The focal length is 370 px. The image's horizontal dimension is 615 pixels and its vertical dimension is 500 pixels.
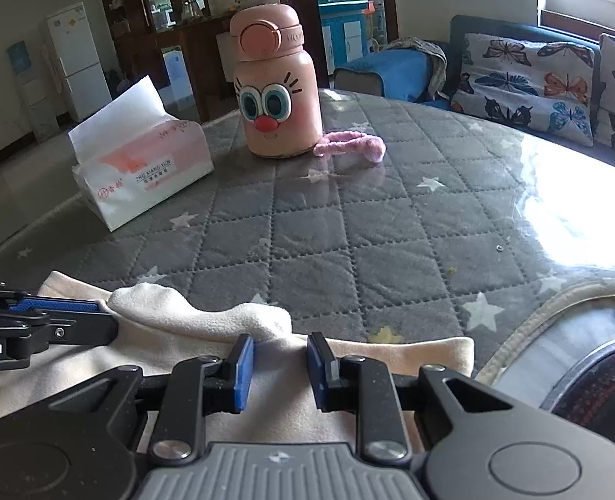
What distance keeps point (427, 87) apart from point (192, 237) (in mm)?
1398

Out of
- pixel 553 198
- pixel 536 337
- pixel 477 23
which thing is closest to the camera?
pixel 536 337

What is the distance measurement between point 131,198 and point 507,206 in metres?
0.318

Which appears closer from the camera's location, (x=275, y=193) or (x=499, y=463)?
(x=499, y=463)

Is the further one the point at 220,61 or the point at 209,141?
the point at 220,61

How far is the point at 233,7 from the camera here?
84.61 inches

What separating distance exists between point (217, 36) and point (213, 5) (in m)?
0.287

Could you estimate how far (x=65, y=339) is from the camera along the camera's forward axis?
0.151m

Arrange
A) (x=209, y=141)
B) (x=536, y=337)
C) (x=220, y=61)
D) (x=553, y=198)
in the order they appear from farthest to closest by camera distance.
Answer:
(x=220, y=61) → (x=209, y=141) → (x=553, y=198) → (x=536, y=337)

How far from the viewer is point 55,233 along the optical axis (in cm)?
31.5

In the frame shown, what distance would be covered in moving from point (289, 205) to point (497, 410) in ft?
0.788

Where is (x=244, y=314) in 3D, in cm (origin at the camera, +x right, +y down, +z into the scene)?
(-2.9, 3.0, 16.4)

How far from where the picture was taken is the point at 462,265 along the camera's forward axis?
21.9 cm

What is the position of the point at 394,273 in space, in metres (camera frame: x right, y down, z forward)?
(0.054, 0.015, 0.221)

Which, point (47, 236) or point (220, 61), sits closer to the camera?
point (47, 236)

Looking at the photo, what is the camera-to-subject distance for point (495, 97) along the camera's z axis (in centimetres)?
119.7

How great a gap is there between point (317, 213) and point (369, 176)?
68 mm

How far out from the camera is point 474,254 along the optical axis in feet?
0.739

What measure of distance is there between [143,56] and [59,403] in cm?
439.3

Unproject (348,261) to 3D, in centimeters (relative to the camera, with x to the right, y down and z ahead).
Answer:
(2.6, 0.7, 23.4)

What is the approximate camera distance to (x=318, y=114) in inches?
13.84

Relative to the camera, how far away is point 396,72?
3.886ft

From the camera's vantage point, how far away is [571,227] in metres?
0.234
